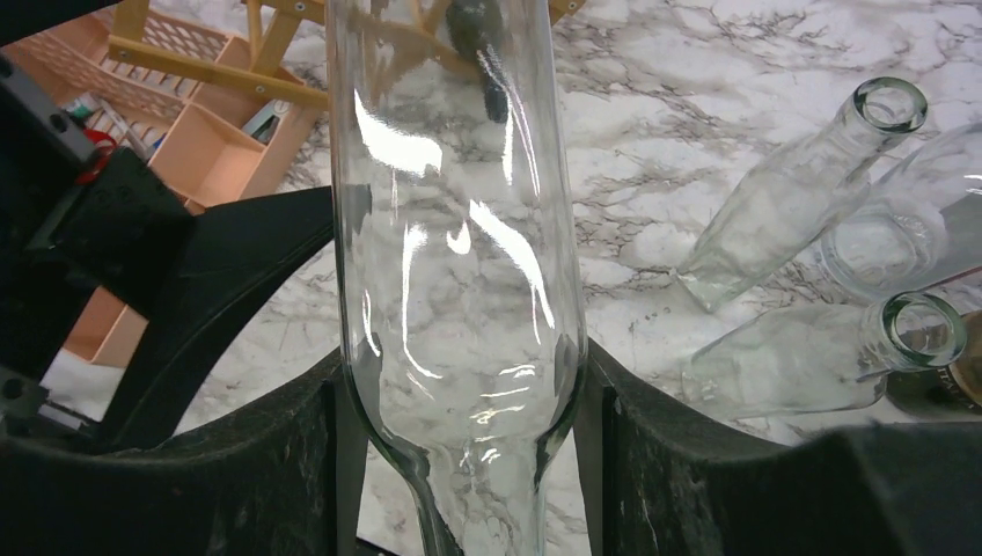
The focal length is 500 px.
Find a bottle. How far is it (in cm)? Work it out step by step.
Location: (803, 190)
Edges: (773, 153), (830, 227)
Size in pixels = sqrt((830 - 773)^2 + (227 - 153)^2) = 93 px
Physical size ≈ 5.1 cm
Depth = focal length * physical size / size in pixels = 500 * 5.1 / 93 = 27.4 cm
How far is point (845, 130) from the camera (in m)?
0.226
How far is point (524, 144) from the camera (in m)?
0.124
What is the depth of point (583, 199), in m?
0.493
